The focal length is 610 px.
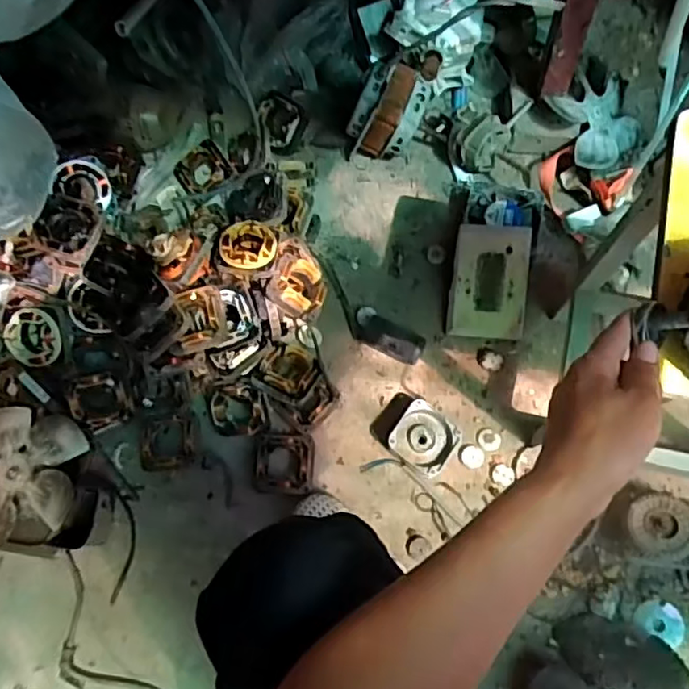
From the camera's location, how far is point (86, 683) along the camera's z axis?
779 mm

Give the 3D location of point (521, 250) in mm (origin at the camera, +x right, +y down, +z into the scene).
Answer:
(250, -133, 862)

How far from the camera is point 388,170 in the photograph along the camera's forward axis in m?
0.985

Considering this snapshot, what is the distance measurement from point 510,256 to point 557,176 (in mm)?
184

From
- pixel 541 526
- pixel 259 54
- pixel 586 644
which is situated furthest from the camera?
pixel 259 54

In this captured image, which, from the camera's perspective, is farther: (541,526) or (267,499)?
(267,499)

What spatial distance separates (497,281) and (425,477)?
11.54 inches

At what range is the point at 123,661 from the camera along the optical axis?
786 millimetres

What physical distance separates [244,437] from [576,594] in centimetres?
48.7

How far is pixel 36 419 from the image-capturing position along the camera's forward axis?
2.735ft

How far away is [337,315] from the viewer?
0.919m

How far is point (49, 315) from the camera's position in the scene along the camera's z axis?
792mm

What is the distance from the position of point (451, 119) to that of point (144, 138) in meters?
0.481

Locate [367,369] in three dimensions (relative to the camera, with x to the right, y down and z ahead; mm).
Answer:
(34, 37, 898)

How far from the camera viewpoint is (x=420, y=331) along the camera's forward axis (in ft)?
2.975

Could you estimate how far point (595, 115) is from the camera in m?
0.936

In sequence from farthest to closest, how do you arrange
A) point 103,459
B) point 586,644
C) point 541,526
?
1. point 103,459
2. point 586,644
3. point 541,526

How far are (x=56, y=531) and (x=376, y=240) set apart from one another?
0.605 metres

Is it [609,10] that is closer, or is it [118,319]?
[118,319]

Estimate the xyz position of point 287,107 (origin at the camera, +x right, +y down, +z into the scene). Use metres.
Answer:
(-0.089, -0.373, 0.960)

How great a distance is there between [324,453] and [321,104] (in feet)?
1.941

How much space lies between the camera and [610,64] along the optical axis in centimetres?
103.6
